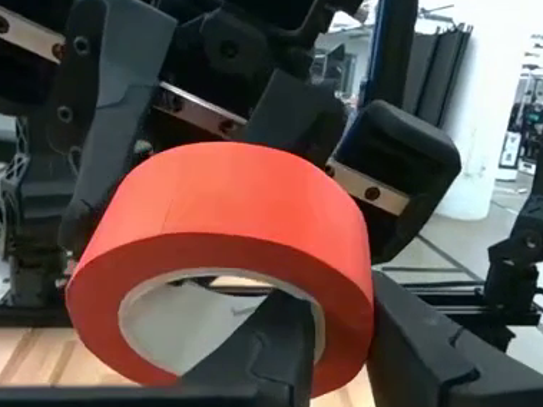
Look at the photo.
Question: Need depth of pixel column 136, row 260 from the camera. Tell me briefly.
Answer: 89mm or so.

Question: Which is farther out, pixel column 295, row 267 or pixel column 30, row 300? Tell me briefly.
Answer: Looks like pixel column 30, row 300.

Question: Give me the range from the camera to pixel column 37, row 96. Tell me briefly.
Answer: I'd say 179mm.

Question: Give me the depth of pixel column 3, row 366. Tell me briefly.
Answer: Pixel column 3, row 366 sits about 458mm away.

Question: Give the 3D distance separating pixel column 30, row 300 and pixel column 136, row 260. Tell me briefly.
Answer: Straight line: 507mm.

Question: What's the camera's distance to pixel column 149, row 240? Tell me briefly.
Answer: I'd say 86mm.

Question: What's the depth to pixel column 285, row 285? Tell me briefly.
Answer: That's 88mm.

